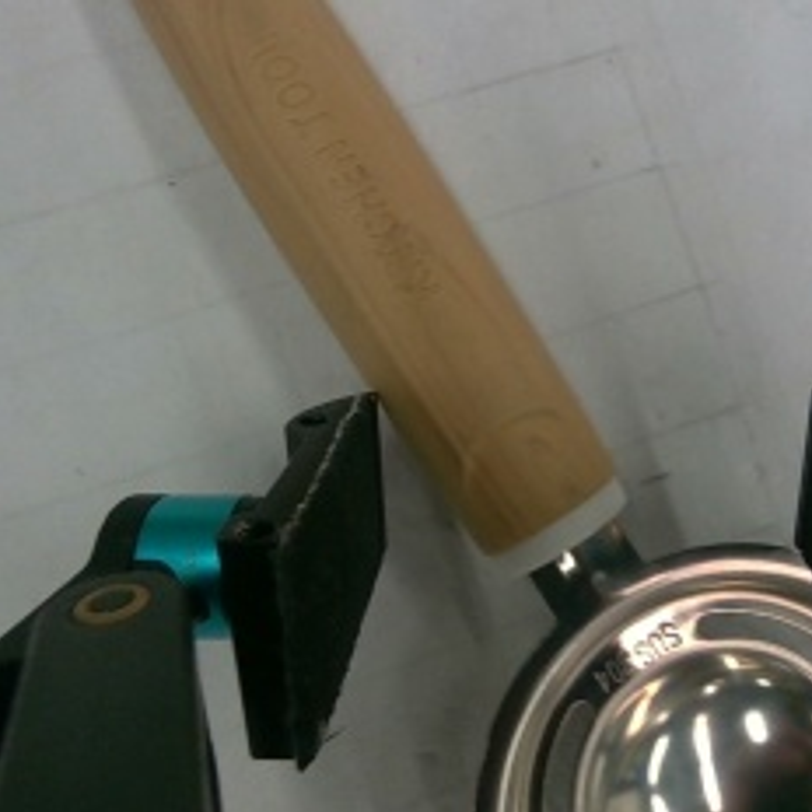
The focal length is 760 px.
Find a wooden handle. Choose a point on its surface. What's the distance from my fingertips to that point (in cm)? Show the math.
Where the fingertips would meet: at (573, 463), depth ≈ 11.2 cm
Wooden handle: at (327, 159), depth ≈ 9.5 cm
Ahead = object depth − fingertip depth = 9.5 − 11.2 = -1.7 cm
Right of the fingertips ≈ -3.2 cm
Down from the fingertips ≈ -3.9 cm
Straight-line distance = √(ahead² + right² + down²) = √((-1.7)² + (-3.2)² + (-3.9)²) = 5.3 cm
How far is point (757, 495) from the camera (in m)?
0.116
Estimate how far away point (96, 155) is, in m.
0.105
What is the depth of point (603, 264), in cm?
11.4
